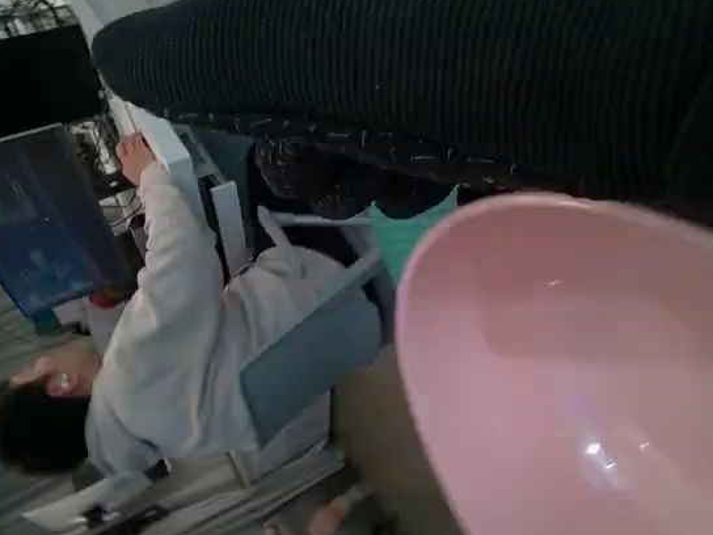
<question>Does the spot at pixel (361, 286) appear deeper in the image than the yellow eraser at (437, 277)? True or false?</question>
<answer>I don't see any yellow eraser in this image.</answer>
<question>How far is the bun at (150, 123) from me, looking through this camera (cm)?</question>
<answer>There isn't a bun in this view.</answer>
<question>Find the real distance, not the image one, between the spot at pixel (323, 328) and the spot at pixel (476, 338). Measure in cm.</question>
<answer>About 93.8 centimeters apart.</answer>
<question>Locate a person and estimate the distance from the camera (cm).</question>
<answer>(161, 336), 91.6 centimeters</answer>
